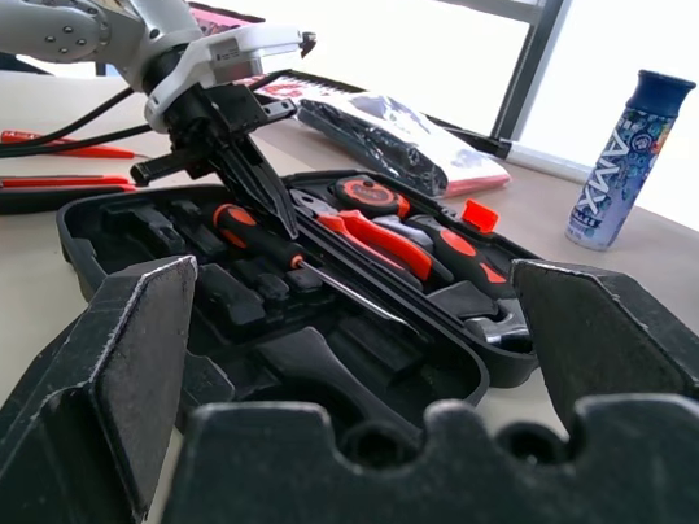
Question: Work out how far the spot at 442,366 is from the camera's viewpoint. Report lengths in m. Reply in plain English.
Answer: Its depth is about 0.258 m.

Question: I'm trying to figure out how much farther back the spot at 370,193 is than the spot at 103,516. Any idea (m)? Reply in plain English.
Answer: Close to 0.358 m.

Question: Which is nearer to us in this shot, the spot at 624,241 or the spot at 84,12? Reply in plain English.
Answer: Should be the spot at 84,12.

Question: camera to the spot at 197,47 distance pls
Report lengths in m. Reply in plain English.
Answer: 0.266 m from the camera.

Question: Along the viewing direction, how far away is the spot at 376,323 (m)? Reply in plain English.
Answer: Depth: 0.274 m.

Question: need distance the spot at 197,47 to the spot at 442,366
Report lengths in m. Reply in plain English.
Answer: 0.210 m or so.

